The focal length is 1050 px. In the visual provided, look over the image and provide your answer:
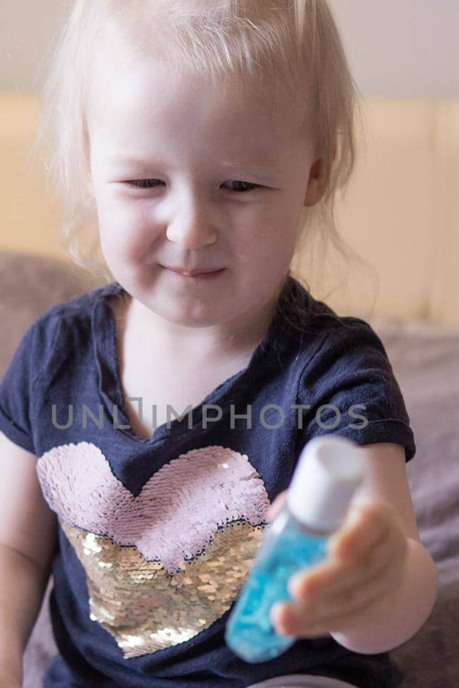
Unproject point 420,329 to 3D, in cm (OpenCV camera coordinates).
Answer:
(26, -2, 145)

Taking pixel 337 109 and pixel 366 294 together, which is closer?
pixel 337 109

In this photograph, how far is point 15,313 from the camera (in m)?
1.34

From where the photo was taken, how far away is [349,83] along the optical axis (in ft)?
2.69

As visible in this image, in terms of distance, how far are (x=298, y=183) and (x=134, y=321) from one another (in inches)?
8.7

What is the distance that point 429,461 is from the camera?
1.15m

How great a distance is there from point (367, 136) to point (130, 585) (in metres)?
0.71

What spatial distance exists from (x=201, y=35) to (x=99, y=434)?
0.32 m

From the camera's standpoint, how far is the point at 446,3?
1635 mm

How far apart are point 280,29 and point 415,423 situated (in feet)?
1.88

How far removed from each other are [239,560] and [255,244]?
24 centimetres

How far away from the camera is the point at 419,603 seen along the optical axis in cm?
62

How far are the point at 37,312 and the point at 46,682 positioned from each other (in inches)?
22.5

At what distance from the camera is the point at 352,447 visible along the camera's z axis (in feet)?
1.43

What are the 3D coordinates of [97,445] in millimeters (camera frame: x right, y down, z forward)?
(-107, 82, 843)

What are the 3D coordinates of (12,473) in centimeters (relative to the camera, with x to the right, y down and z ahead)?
(-19, 11, 92)

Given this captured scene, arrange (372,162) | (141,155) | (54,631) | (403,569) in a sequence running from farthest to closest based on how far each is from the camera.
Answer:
1. (372,162)
2. (54,631)
3. (141,155)
4. (403,569)

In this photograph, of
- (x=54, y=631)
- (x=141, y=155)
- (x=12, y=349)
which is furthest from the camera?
(x=12, y=349)

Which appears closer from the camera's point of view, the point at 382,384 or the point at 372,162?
the point at 382,384

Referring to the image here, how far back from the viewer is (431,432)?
46.3 inches

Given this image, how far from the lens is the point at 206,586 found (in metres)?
0.80

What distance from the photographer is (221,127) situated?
696 mm

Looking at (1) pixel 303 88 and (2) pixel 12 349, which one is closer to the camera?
(1) pixel 303 88
